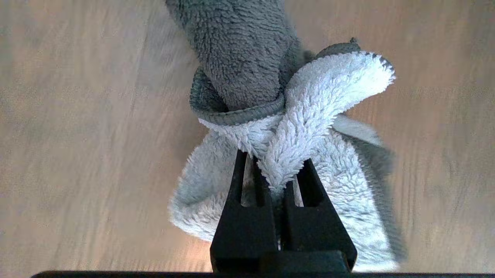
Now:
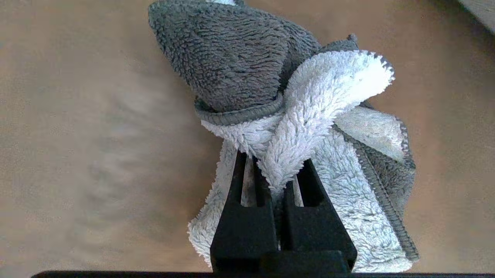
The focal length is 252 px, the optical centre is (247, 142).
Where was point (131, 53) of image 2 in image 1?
out of view
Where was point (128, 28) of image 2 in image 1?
out of view
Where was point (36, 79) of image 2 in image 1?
out of view
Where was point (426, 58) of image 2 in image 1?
out of view
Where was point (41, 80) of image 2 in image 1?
out of view
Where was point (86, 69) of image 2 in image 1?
out of view
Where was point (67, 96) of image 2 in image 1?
out of view
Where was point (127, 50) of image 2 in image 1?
out of view
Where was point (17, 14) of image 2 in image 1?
out of view
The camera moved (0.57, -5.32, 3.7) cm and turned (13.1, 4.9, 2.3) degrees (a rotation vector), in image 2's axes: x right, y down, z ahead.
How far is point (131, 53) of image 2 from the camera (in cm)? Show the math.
In image 1: out of view, so can't triangulate
Estimated depth ~ 13.8 cm
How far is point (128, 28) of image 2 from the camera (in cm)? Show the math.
In image 1: out of view, so can't triangulate
Estimated depth ~ 13.6 cm
